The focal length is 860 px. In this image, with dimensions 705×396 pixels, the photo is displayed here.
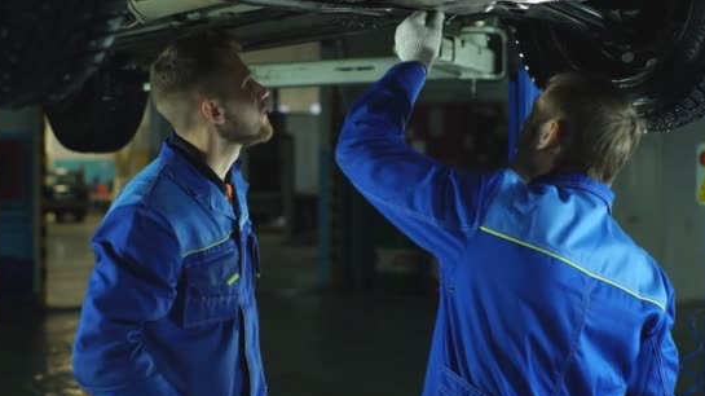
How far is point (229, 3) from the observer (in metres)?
2.45

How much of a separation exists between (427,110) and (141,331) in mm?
7794

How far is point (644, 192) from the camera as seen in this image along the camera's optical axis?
8.02 metres

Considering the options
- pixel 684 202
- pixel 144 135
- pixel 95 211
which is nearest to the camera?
pixel 684 202

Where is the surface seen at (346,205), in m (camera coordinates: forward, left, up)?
(8.60, 0.06, -0.07)

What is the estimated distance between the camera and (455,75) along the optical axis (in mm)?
3088

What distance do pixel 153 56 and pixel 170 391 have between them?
73.2 inches

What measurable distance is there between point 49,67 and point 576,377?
105cm

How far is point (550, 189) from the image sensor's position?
5.04ft

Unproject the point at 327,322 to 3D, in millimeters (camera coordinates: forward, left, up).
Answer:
(6857, 195, -990)

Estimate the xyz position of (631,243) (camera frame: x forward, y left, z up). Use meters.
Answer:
(1.62, -0.53, -0.09)

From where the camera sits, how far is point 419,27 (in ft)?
6.29

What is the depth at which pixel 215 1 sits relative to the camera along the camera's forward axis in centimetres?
253

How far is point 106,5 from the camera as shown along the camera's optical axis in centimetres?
141

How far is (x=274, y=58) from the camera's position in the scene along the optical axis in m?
6.61

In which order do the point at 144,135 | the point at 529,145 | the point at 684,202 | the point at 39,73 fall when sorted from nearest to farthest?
the point at 39,73, the point at 529,145, the point at 684,202, the point at 144,135

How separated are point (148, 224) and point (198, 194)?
0.53 ft

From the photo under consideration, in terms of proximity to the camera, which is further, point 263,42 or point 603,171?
point 263,42

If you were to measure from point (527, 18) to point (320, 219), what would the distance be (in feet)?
20.5

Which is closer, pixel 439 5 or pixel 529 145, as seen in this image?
pixel 529 145

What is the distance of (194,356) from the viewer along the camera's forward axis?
1707 mm

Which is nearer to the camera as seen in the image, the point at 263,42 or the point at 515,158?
the point at 515,158

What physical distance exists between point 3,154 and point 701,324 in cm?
603
